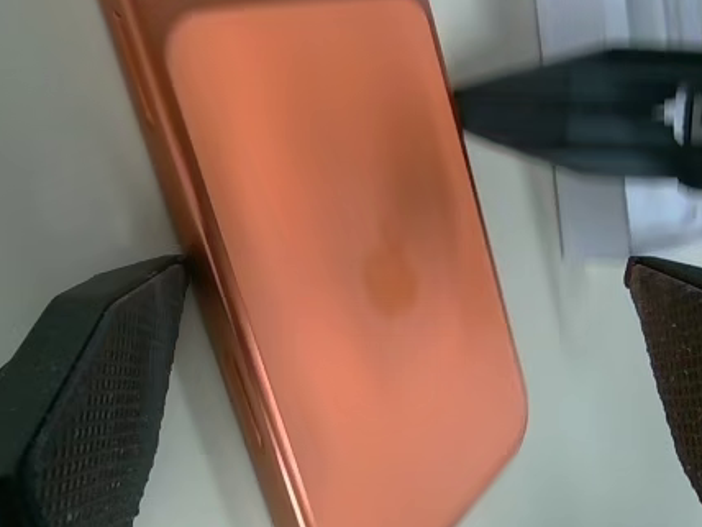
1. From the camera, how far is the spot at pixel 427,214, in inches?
Roughly 5.0 in.
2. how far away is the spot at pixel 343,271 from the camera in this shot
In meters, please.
Roughly 0.109 m.
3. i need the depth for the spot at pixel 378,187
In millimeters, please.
Roughly 116 mm.
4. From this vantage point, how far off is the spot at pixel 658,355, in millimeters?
Roughly 94 mm.
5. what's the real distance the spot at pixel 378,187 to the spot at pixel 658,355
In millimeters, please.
Roughly 53 mm.
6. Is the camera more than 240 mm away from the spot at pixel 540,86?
No.
